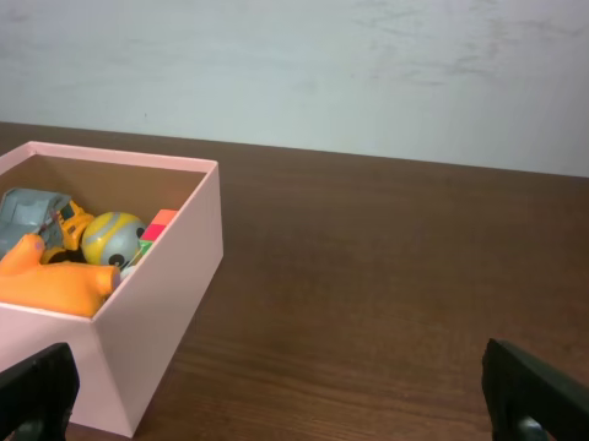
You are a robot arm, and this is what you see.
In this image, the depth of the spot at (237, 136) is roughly 63.1 cm.
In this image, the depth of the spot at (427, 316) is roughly 34.2 cm.
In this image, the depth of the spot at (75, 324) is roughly 18.6 cm.
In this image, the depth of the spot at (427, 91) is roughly 55.7 cm.
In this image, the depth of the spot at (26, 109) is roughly 65.5 cm.
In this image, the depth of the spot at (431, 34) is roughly 52.0 cm.
